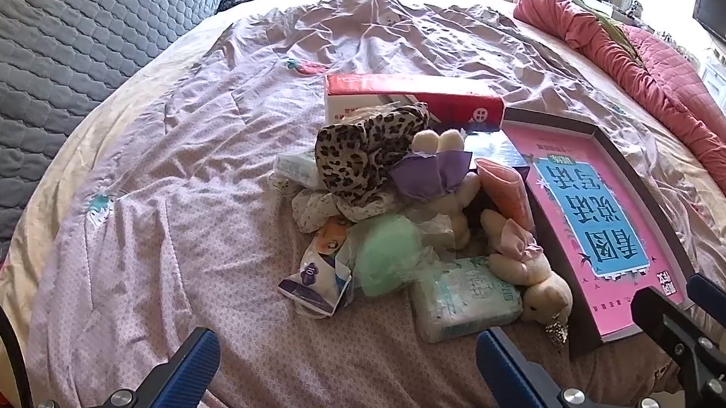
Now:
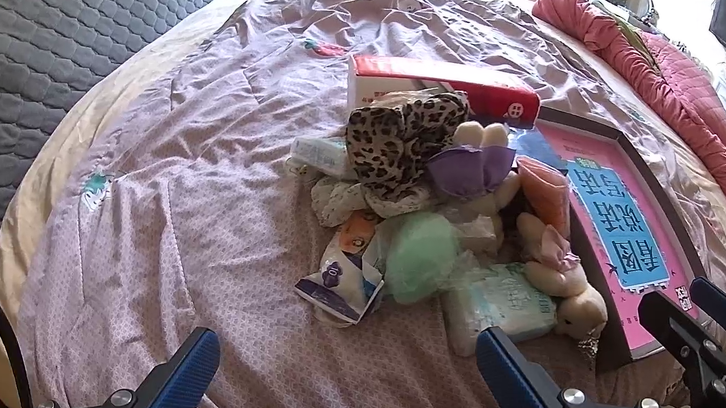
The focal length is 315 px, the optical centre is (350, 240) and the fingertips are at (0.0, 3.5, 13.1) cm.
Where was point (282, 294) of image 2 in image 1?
[267, 293]
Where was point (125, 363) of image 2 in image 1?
[131, 359]
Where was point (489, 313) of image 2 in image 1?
[451, 302]
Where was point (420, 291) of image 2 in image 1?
[385, 284]
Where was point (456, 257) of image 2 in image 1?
[418, 252]
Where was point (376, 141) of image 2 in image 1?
[342, 154]
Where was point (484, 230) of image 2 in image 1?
[442, 227]
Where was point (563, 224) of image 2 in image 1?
[524, 217]
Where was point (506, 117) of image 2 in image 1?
[471, 122]
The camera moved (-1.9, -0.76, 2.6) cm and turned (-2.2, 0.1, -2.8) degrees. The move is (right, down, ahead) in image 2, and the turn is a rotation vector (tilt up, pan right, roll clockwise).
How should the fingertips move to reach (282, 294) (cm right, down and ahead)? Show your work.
Match in image 1: (267, 293)
Lens distortion: too large to triangulate
Depth by eye: about 19.8 cm
Right of the camera = (x - centre x) * depth / focal length = (282 - 350) * 19.8 / 315 = -4.3 cm
Down from the camera = (y - centre y) * depth / focal length = (294 - 240) * 19.8 / 315 = 3.4 cm
Offset = (right, down, depth) - fingertips = (-4.3, 3.4, 19.8) - (0.0, 3.5, 13.1) = (-4.3, -0.1, 6.7) cm
Between the fingers? no
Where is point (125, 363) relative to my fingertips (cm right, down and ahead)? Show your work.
Match in image 1: (131, 359)
Lens distortion: too large to triangulate
Depth by eye: about 15.9 cm
Right of the camera: about -15.0 cm
Down from the camera: about 8.2 cm
Offset = (right, down, depth) - fingertips = (-15.0, 8.2, 15.9) - (0.0, 3.5, 13.1) = (-15.0, 4.7, 2.8) cm
Between the fingers? no
